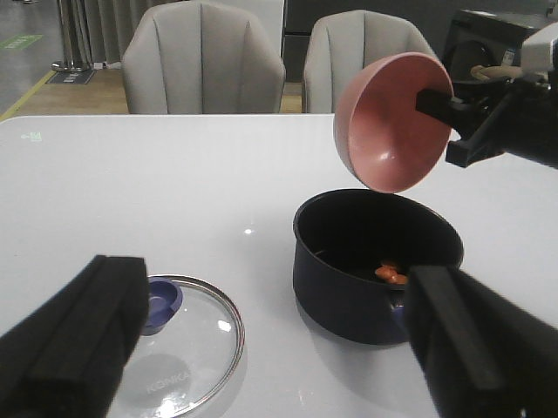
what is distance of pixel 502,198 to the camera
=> 0.696 m
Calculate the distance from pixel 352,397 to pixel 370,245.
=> 0.201 m
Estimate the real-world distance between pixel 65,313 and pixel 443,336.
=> 0.073 m
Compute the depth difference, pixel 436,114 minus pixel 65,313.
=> 0.331 m
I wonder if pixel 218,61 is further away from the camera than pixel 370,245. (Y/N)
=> Y
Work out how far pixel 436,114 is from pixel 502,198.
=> 0.364 m
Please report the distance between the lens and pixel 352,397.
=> 0.370 m
